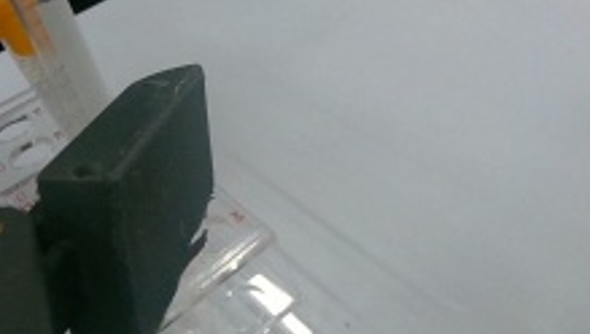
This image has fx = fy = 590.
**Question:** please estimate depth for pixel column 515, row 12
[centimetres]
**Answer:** 37.1

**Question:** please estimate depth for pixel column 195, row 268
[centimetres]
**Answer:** 18.6

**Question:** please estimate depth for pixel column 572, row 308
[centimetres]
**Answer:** 22.2

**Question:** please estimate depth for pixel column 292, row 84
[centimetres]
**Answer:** 36.3

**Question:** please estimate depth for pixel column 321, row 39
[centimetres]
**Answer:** 39.5

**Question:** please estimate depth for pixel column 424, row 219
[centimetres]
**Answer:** 26.9

